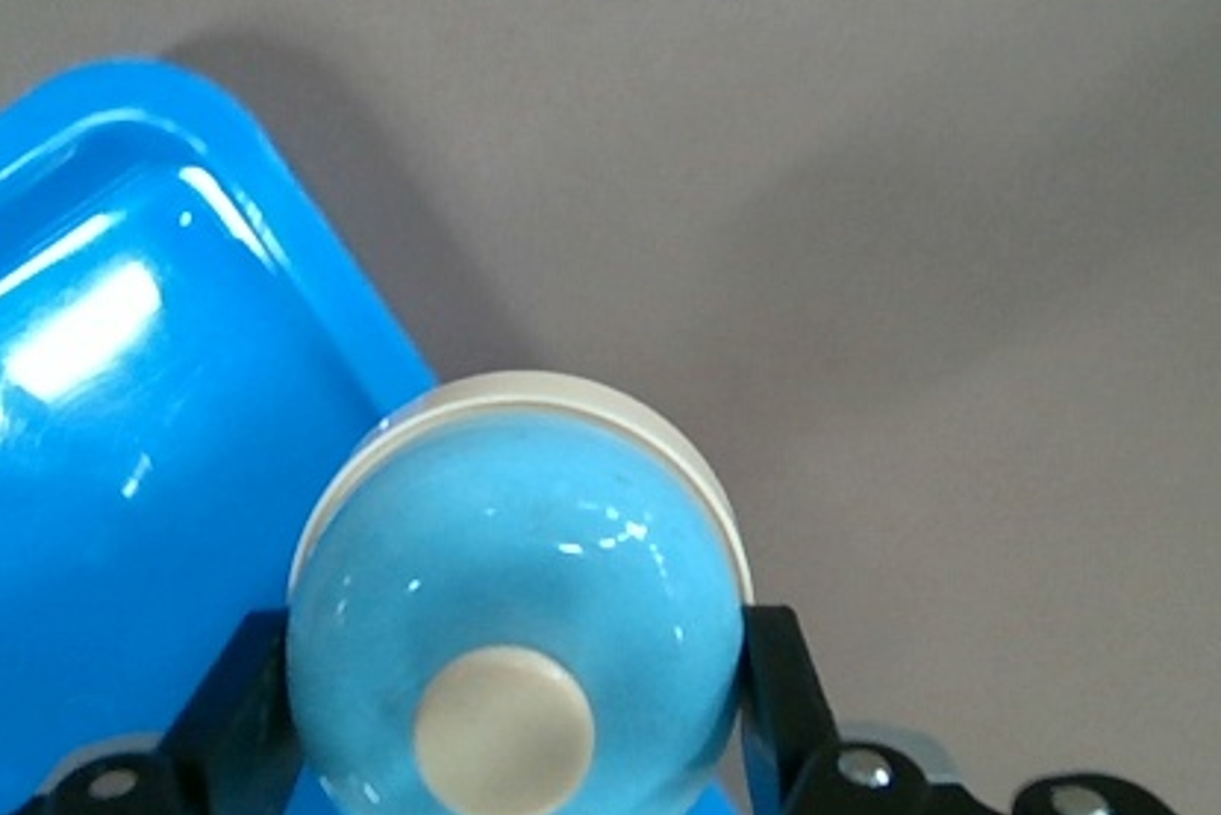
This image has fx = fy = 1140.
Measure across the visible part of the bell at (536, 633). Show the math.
Physical size ≈ 5.4 cm
Edges: (293, 622), (739, 643)
Apparent size = sqrt((739 - 293)^2 + (643 - 622)^2) = 446 px
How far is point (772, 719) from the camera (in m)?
0.12
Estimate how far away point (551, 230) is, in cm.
28.3
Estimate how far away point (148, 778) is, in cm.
11.3
